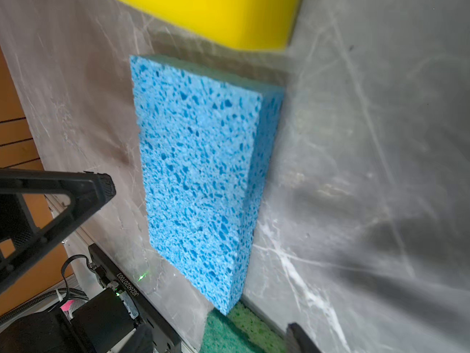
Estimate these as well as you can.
First claim: the dark green sponge at column 242, row 349 is nearer the camera than the bright yellow sponge at column 244, row 17. Second claim: the bright yellow sponge at column 244, row 17 is nearer the camera than the dark green sponge at column 242, row 349. Which is false, the first claim or the second claim?
the first claim
If the gripper ignored the item closer to the image's bottom edge, which of the bright yellow sponge at column 244, row 17 or the dark green sponge at column 242, row 349 would it pick?
the bright yellow sponge
If the gripper ignored the item closer to the image's top edge, which of the blue sponge at column 208, row 114 or the dark green sponge at column 242, row 349 would it pick?
the dark green sponge
Does `assert z(the blue sponge at column 208, row 114) >= z(the bright yellow sponge at column 244, row 17)` pass, with z the distance along the camera's optical axis?
yes
